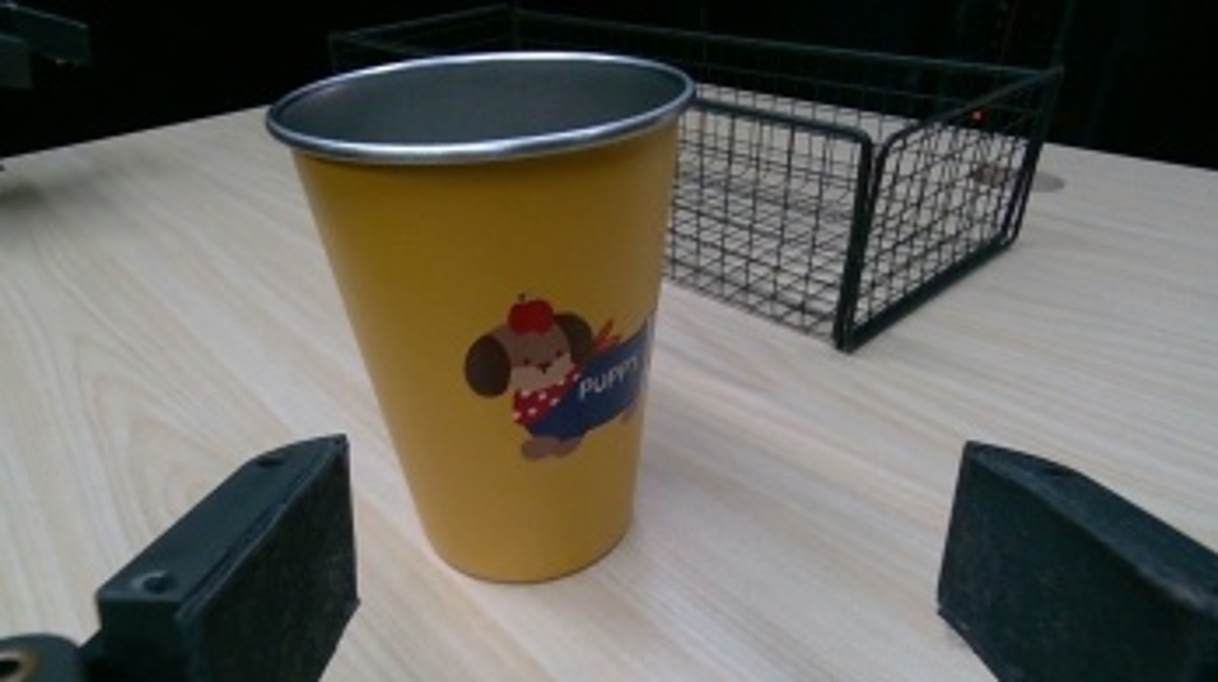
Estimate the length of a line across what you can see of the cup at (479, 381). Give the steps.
Real size ≈ 13.2 cm
Edges: (479, 54), (479, 575)
Apparent size = 575 - 54 = 521 px
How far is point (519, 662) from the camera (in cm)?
17.4
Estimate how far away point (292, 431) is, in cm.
25.5
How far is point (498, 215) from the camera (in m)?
0.131
